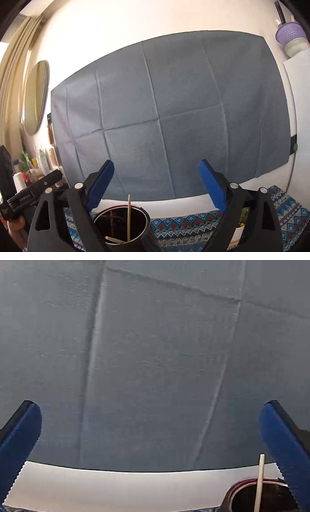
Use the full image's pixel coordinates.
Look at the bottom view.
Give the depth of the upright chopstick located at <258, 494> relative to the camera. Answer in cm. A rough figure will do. 22 centimeters.
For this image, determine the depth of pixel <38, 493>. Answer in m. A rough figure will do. 0.39 meters.
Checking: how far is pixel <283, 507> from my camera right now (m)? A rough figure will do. 0.23 meters.
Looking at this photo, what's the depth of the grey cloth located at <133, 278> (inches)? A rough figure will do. 13 inches.
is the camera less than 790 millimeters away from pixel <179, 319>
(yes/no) Yes.
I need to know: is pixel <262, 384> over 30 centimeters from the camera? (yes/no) Yes.
